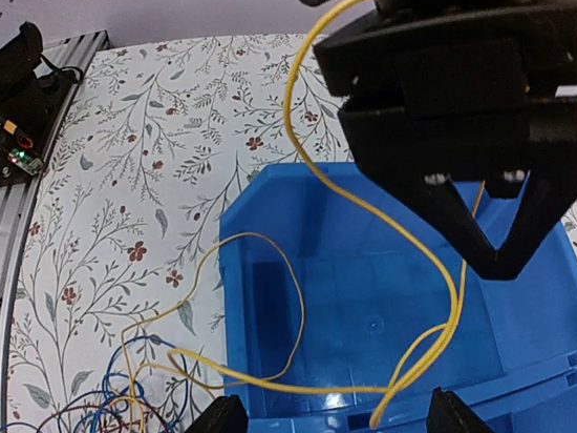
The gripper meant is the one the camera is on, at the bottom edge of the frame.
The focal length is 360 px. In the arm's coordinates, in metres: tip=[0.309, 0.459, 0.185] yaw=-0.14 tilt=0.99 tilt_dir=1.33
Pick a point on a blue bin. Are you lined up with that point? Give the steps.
Blue bin: at (530, 330)
Where the gripper would land, going straight down: (313, 416)
Error right in the picture ≈ 0.174 m
Error up in the picture ≈ 0.051 m
Picture right, in the arm's axes = (cos(yaw), sin(yaw)) = (cos(-0.14), sin(-0.14)) = (0.990, -0.140)
Picture up, in the arm's axes = (-sin(yaw), cos(yaw)) = (0.140, 0.990)
Move = error right × picture right + error up × picture up = 0.174 × (0.990, -0.140) + 0.051 × (0.140, 0.990) = (0.179, 0.026) m
Target = tip + move = (0.309, 0.459) + (0.179, 0.026) = (0.488, 0.485) m
Distance to move = √(0.179² + 0.026²) = 0.181 m
Lined up (within 0.02 m)? 0.181 ≥ 0.02, so no
